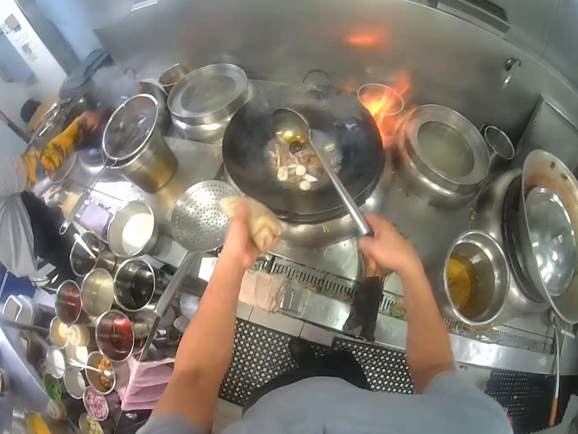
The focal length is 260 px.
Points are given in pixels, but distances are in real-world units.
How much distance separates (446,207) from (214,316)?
77.0 cm

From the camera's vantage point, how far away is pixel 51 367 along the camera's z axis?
1.674 feet

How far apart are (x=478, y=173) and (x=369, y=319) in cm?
60.4

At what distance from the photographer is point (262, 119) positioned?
0.76 metres

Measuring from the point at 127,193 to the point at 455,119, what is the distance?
121.8 centimetres

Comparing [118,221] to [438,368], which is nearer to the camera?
[438,368]

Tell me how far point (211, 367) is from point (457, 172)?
85.2cm

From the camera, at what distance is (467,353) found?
55.8 centimetres

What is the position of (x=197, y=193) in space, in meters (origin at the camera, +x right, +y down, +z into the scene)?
(-0.289, -0.077, 0.796)

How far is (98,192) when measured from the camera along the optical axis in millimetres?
937

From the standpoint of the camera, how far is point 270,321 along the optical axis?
134.2cm

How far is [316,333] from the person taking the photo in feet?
4.25

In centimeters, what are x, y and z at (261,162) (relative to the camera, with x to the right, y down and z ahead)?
(-7.8, -16.0, 76.2)

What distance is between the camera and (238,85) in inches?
35.48

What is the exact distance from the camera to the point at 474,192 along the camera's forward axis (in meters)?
0.72

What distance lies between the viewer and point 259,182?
0.74 m

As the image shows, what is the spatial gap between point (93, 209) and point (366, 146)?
949mm

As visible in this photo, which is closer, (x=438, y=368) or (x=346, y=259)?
(x=438, y=368)

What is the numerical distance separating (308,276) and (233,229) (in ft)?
1.15

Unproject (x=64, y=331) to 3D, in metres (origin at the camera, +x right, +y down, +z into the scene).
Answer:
(-0.772, 0.402, 0.597)
